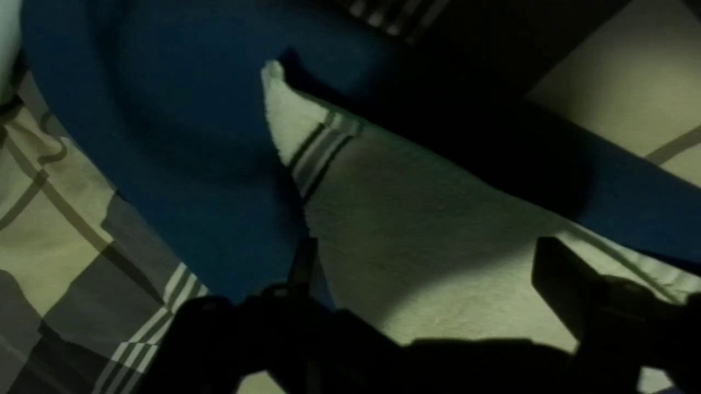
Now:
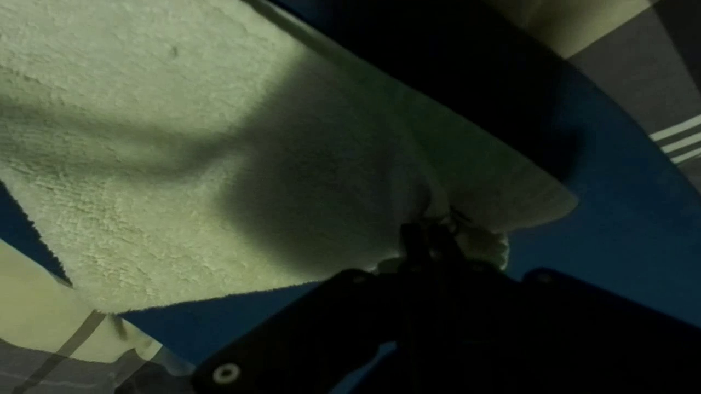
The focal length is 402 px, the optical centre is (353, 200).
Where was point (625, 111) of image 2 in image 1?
out of view
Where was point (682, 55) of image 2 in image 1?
out of view
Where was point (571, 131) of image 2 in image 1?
out of view
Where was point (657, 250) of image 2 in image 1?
out of view
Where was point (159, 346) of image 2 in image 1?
out of view
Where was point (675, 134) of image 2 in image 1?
out of view
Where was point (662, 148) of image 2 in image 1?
out of view
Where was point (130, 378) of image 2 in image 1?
out of view
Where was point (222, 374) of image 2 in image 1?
on the gripper
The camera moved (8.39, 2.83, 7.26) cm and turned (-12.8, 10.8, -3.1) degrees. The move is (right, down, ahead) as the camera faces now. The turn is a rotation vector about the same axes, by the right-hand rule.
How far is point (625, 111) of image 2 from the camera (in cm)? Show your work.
Same point in image 1: out of view, so can't triangulate
Estimated depth ≈ 17.6 cm
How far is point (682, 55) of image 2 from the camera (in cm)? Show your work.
Same point in image 1: out of view, so can't triangulate
Estimated depth ≈ 16.2 cm
